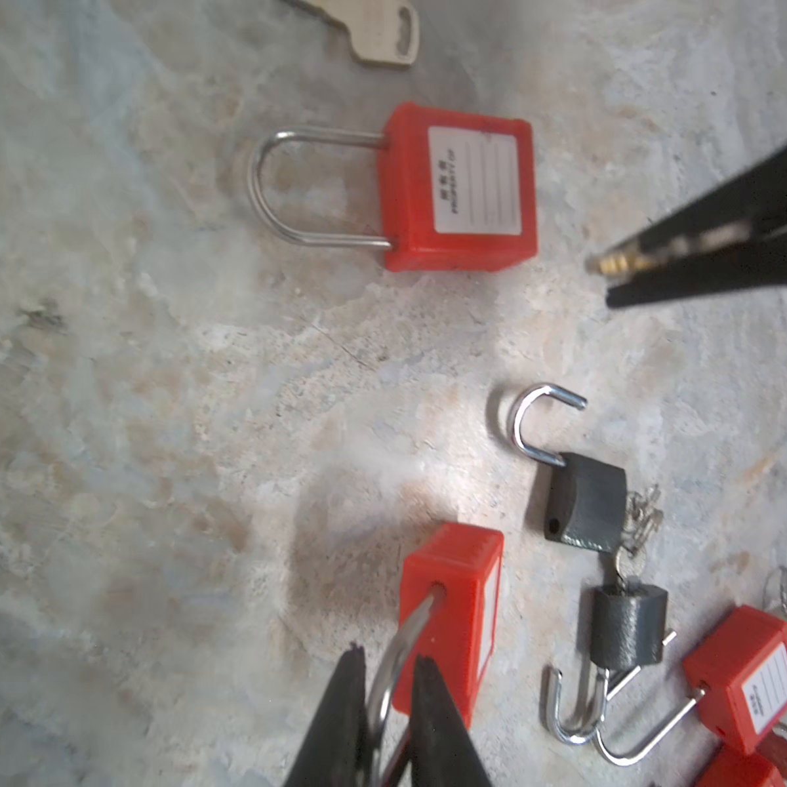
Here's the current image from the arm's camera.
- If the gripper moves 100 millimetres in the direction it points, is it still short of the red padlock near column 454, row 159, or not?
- No
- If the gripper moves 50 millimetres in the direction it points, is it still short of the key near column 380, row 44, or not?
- Yes
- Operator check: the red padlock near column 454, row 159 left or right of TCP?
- Relative to my fingers, the red padlock near column 454, row 159 is on my right.
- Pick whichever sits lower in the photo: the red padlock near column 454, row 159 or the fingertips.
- The fingertips are lower in the photo.
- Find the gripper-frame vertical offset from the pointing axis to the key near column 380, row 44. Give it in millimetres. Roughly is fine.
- In the wrist view, the vertical jog that puts the tool tip in line with the key near column 380, row 44 is 123 millimetres up.
